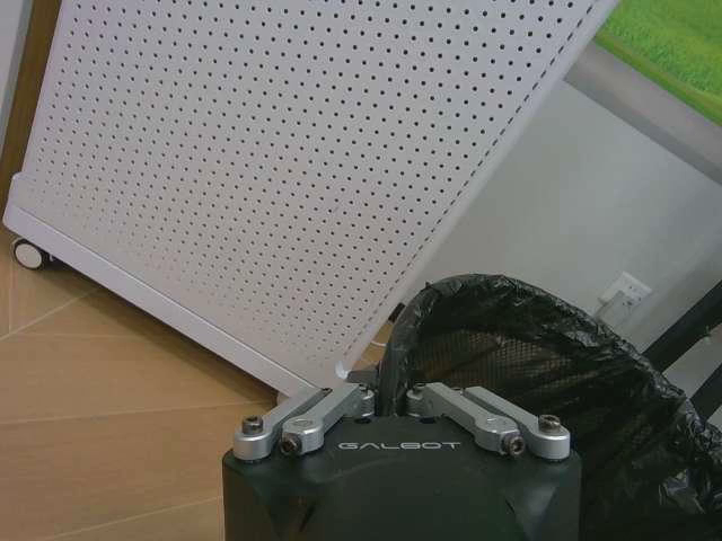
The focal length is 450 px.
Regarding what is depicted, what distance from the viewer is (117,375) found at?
62.2 centimetres

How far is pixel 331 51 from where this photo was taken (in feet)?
1.628

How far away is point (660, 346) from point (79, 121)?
115.5 centimetres

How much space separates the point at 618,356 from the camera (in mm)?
268

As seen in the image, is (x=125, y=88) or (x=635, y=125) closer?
(x=125, y=88)

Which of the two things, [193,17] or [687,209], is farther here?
[687,209]

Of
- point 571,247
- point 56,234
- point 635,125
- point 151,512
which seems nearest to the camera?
point 151,512

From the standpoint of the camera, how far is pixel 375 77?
1.648 ft

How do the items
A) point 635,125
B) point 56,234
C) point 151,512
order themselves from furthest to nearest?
1. point 635,125
2. point 56,234
3. point 151,512

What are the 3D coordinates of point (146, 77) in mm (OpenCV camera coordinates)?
(-265, -246, 541)

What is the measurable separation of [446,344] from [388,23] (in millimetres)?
376

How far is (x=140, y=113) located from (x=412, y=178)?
352mm

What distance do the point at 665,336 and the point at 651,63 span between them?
0.575 m

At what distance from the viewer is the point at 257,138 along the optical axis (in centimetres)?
54.5

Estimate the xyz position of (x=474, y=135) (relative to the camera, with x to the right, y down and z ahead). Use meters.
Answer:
(0.128, -0.162, 0.505)

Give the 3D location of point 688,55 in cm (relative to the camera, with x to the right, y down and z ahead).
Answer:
(64.8, -44.2, 87.5)

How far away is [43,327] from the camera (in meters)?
0.618

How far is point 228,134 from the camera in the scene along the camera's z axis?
21.66 inches

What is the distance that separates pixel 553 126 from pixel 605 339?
82.9 centimetres

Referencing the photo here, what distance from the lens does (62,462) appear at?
496 mm

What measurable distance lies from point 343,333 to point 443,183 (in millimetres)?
247

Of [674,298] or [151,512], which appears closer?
[151,512]

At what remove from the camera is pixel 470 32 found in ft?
1.535
